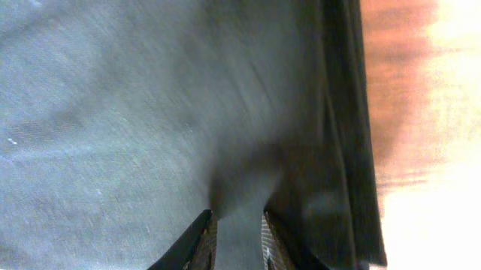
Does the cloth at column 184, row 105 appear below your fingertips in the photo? no
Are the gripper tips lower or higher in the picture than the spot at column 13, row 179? lower
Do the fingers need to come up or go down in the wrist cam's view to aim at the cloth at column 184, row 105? up
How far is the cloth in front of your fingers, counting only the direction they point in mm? 11 millimeters
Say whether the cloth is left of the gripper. yes
